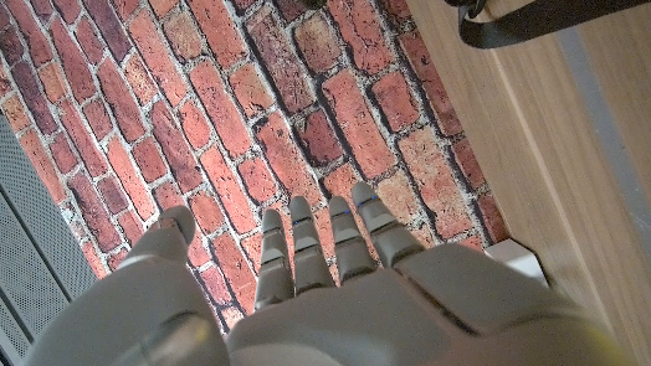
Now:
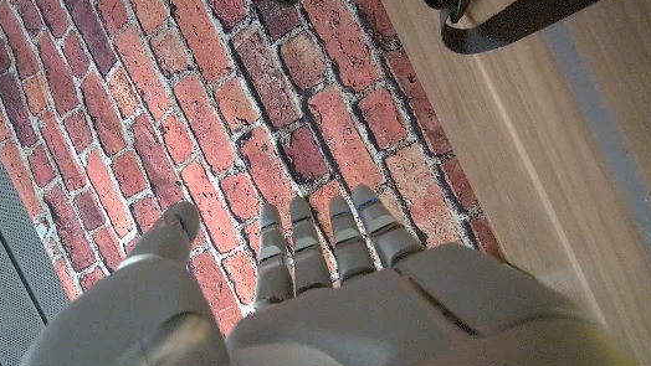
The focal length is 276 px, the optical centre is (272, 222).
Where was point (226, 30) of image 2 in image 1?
[239, 13]
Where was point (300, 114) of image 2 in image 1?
[314, 98]
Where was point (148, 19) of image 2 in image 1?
[159, 2]
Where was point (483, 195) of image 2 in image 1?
[492, 175]
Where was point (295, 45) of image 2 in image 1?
[308, 27]
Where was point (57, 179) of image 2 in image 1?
[80, 165]
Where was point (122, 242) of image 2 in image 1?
[145, 225]
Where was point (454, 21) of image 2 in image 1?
[472, 16]
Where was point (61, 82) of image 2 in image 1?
[77, 69]
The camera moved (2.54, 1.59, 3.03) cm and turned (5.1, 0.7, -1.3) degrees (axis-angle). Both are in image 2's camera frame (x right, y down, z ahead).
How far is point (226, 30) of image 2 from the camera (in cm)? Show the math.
Match in image 1: (239, 13)
Lens distortion: small, but non-square pixels can throw off triangulation
Depth ≈ 49.9 cm
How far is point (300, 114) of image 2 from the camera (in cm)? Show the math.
Match in image 1: (314, 98)
Lens distortion: small, but non-square pixels can throw off triangulation
Depth ≈ 48.2 cm
